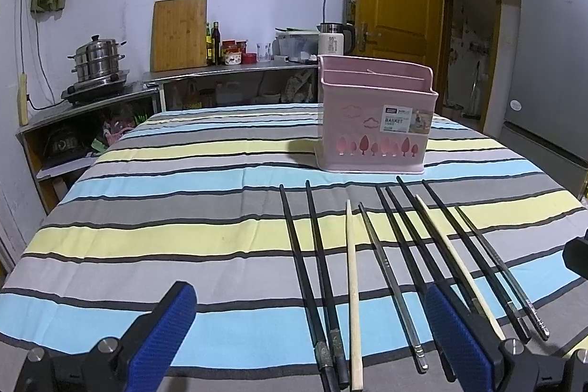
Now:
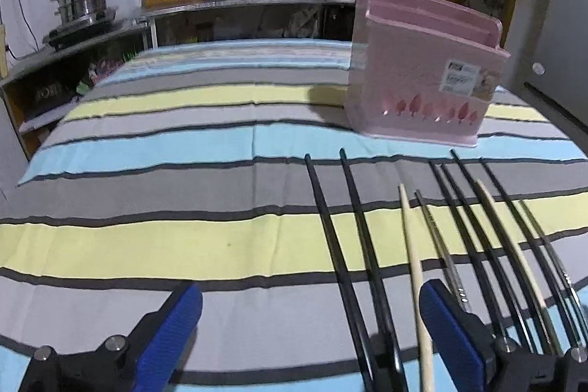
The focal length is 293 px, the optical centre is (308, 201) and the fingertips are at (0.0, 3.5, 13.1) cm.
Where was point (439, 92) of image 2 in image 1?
[381, 133]
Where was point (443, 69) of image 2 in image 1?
[381, 113]
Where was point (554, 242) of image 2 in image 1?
[487, 233]
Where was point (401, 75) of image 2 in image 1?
[350, 122]
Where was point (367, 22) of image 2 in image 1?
[321, 88]
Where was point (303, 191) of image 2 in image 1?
[276, 206]
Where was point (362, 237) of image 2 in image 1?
[314, 232]
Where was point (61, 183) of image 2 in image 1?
[101, 203]
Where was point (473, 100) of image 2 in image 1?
[412, 135]
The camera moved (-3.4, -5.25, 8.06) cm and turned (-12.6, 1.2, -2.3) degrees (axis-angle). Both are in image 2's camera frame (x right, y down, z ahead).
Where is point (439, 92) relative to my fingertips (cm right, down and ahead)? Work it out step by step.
Match in image 1: (381, 133)
Lens distortion: too large to triangulate
Depth by eye ~ 23.8 cm
Right of the camera ~ 12.1 cm
Down from the camera ~ -10.0 cm
Offset = (right, down, depth) - fingertips = (12.1, -10.0, 23.8) - (0.0, 3.5, 13.1) = (12.1, -13.5, 10.7) cm
Between the fingers? no
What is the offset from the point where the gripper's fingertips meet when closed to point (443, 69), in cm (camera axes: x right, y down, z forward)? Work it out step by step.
Match in image 1: (381, 113)
Lens distortion: too large to triangulate
Depth by eye ~ 22.0 cm
Right of the camera ~ 11.9 cm
Down from the camera ~ -11.7 cm
Offset = (right, down, depth) - fingertips = (11.9, -11.7, 22.0) - (0.0, 3.5, 13.1) = (11.9, -15.2, 8.9) cm
Between the fingers? no
